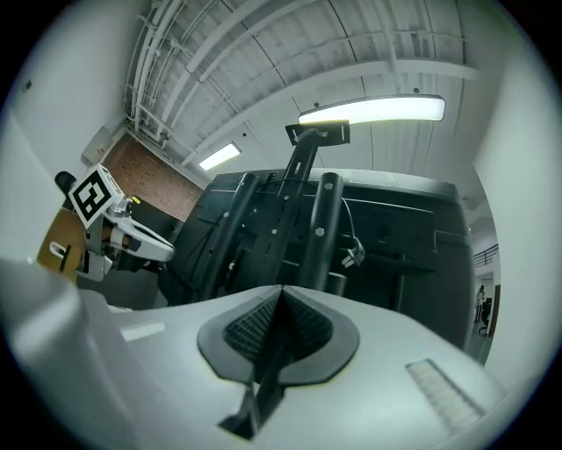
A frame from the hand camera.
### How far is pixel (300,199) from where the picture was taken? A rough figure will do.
12 inches.

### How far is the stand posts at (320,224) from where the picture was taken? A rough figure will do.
8 inches.

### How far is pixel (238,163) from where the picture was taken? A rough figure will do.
96 inches.

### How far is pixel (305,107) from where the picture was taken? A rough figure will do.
46 inches.

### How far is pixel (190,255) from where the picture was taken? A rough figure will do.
18 inches.

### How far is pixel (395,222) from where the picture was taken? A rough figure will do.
8 inches.

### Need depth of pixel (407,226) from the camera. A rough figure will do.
8 inches.

